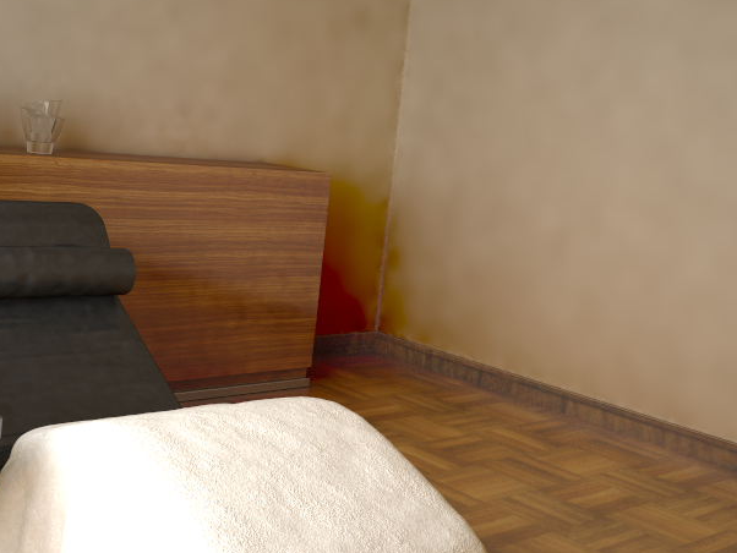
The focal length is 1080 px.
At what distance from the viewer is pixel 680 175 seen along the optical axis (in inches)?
164

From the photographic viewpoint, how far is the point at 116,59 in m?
4.17

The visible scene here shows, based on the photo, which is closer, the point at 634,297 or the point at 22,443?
the point at 22,443

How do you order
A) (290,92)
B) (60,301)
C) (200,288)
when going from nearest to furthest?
1. (60,301)
2. (200,288)
3. (290,92)

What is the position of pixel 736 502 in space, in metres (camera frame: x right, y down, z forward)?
(1.22, 0.74, 3.70)

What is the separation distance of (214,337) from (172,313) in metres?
0.23

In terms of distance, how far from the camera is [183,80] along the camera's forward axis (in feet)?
14.4

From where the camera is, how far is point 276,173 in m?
4.26

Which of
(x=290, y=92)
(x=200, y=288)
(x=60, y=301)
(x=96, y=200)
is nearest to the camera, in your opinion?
(x=60, y=301)

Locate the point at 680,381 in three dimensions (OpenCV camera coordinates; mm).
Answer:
(1191, 395, 4215)

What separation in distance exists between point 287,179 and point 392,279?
120cm

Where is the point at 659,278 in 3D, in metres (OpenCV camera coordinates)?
(1.14, 0.00, 4.26)

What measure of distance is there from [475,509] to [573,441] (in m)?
0.97

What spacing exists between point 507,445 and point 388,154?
69.4 inches

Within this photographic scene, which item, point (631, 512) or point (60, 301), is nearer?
point (60, 301)

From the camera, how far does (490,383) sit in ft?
16.1

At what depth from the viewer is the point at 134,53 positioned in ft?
13.8

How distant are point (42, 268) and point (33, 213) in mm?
260

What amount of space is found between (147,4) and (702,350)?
99.8 inches

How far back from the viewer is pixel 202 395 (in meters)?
4.23

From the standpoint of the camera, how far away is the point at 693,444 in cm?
418

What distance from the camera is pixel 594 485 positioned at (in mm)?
3714

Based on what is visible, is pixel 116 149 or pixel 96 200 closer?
pixel 96 200
